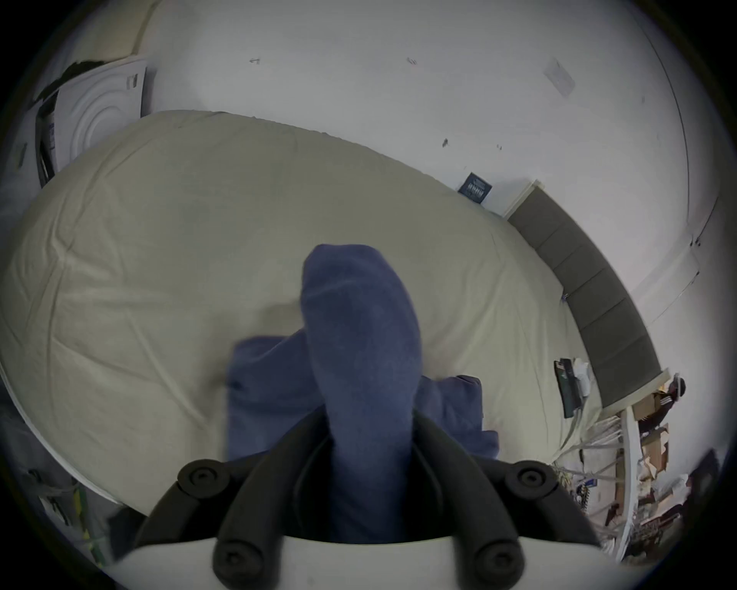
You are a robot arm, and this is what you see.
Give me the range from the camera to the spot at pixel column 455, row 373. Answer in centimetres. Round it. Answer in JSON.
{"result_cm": 28}
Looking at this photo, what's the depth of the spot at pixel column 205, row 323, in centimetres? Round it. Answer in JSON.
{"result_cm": 18}
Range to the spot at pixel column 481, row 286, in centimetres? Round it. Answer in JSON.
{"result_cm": 46}
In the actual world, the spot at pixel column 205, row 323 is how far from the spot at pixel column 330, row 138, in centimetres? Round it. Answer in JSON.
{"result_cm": 85}
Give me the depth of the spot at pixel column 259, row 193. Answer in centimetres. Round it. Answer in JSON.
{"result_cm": 33}
